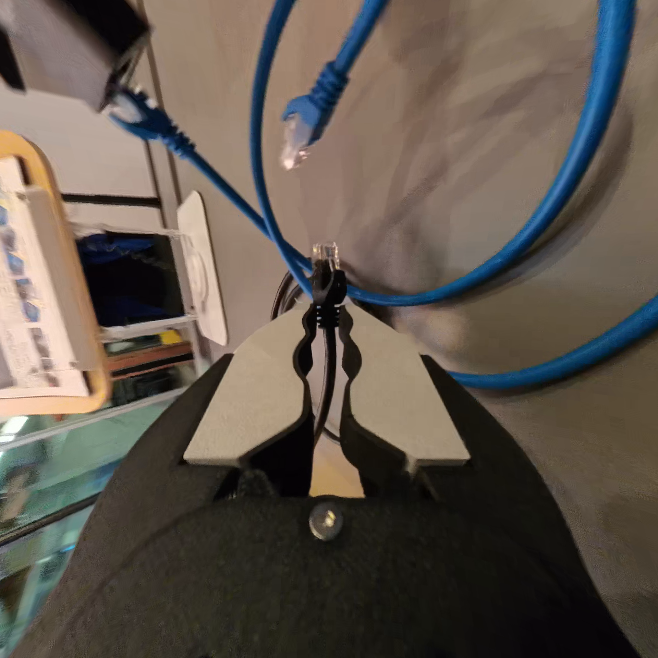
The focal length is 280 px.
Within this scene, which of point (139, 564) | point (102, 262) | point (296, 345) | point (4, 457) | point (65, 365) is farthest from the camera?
point (4, 457)

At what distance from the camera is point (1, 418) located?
3.738 metres

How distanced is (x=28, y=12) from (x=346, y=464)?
0.269m

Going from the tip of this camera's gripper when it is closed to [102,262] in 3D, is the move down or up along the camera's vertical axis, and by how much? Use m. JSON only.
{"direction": "up", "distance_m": 0.396}

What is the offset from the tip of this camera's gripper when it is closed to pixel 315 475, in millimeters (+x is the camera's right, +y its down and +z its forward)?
(-14, 158, 136)

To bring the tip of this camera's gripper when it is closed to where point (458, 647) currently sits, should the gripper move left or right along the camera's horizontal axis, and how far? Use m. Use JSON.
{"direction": "right", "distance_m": 0.017}

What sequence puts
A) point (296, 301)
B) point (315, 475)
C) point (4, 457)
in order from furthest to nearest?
point (4, 457) > point (315, 475) > point (296, 301)

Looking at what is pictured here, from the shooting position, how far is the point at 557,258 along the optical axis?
93 mm

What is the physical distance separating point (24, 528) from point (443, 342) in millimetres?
2109

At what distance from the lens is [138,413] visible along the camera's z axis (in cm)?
497.4

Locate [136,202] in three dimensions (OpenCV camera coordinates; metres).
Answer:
(-1.188, -0.780, 1.701)

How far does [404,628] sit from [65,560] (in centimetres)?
725.0

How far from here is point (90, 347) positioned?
346 mm

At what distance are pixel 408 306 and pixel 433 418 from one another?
0.073 meters

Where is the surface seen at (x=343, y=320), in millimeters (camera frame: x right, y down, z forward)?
(6, -4, 122)

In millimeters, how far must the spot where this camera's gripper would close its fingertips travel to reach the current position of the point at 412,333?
46

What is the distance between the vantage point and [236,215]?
0.977 feet

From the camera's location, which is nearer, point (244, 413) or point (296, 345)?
point (244, 413)

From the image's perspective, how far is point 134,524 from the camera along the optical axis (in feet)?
0.171

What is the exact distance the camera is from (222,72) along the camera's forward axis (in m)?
0.253

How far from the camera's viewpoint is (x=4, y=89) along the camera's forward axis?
300.5 centimetres

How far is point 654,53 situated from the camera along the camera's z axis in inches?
2.71

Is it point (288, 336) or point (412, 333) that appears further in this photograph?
point (412, 333)

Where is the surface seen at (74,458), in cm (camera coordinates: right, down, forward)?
(-401.2, 203.7, 435.8)

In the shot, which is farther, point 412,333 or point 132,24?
point 412,333

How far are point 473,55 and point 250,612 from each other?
0.163 metres

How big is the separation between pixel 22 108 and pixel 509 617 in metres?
5.275
